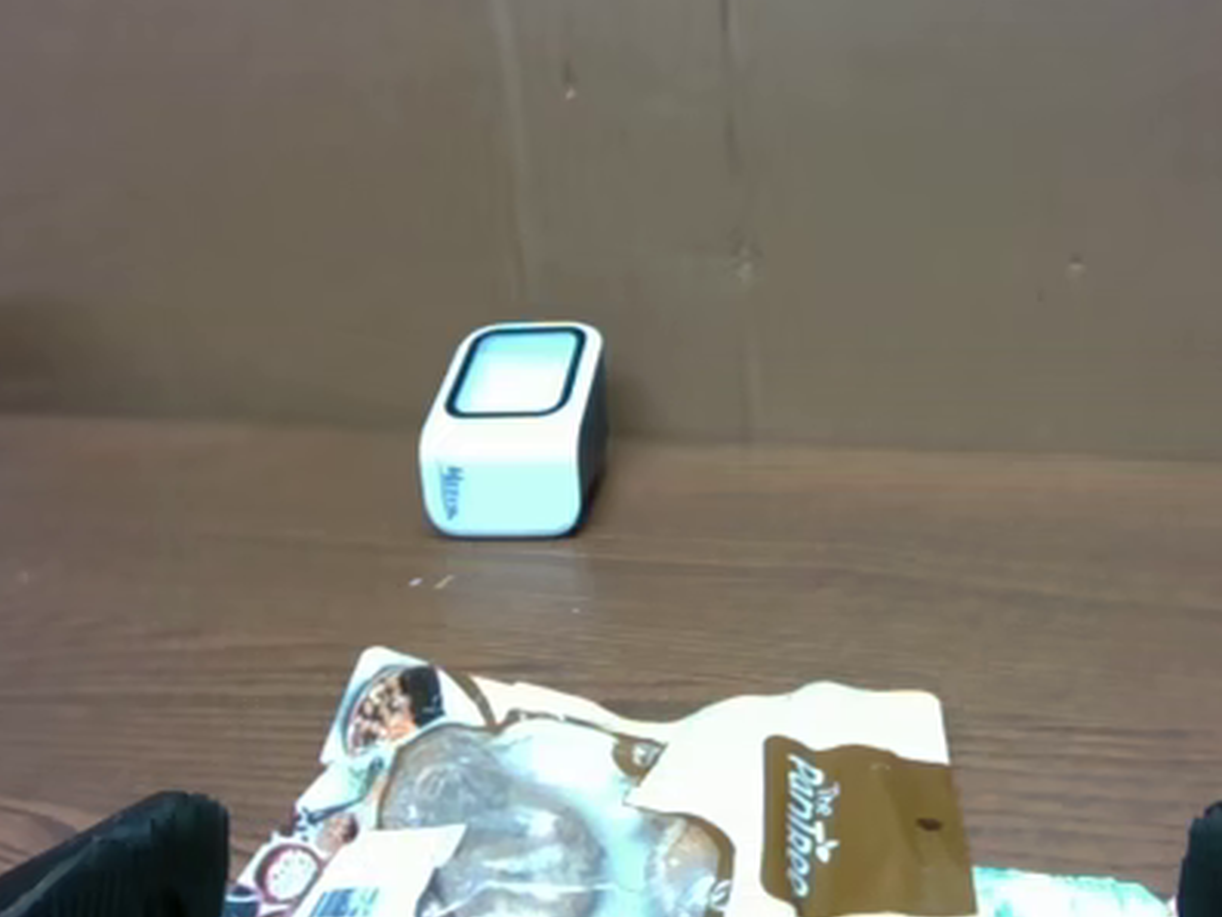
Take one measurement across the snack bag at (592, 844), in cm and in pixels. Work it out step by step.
Physical span ≈ 22.3 cm
Edge pixels: (266, 844), (964, 844)
Span in pixels = 964 - 266 = 698 px
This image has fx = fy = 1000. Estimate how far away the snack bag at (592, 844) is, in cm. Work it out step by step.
Distance = focal length · physical span / span in pixels = 1000 · 22.3 / 698 = 31.9 cm
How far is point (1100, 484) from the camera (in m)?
0.568
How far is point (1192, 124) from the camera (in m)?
0.514
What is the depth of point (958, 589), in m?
0.478
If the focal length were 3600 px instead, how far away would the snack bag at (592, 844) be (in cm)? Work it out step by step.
Distance = focal length · physical span / span in pixels = 3600 · 22.3 / 698 = 115.0 cm
